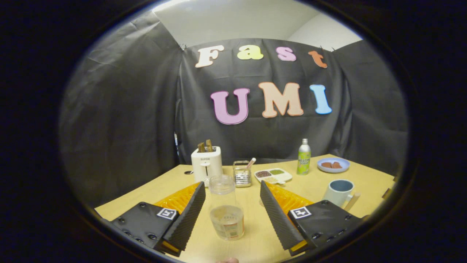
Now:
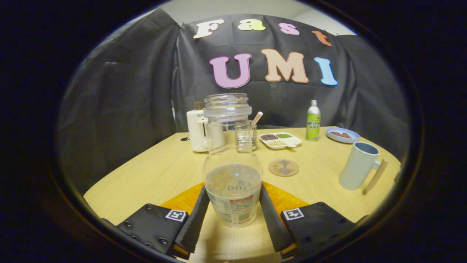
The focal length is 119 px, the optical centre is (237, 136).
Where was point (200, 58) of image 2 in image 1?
[202, 91]
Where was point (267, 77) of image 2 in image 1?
[263, 113]
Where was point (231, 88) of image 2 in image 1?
[231, 124]
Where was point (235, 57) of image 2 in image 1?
[235, 92]
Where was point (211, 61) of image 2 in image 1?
[211, 95]
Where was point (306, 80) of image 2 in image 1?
[301, 112]
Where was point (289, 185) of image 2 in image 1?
hidden
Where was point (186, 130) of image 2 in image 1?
[189, 164]
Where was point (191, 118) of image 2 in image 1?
[195, 161]
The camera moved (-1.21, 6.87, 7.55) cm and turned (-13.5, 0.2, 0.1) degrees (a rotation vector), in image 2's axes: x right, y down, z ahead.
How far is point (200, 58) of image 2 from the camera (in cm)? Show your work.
In image 1: (202, 91)
Lens distortion: too large to triangulate
Depth ~ 67.9 cm
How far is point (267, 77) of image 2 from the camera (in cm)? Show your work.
In image 1: (263, 113)
Lens distortion: too large to triangulate
Depth ~ 70.7 cm
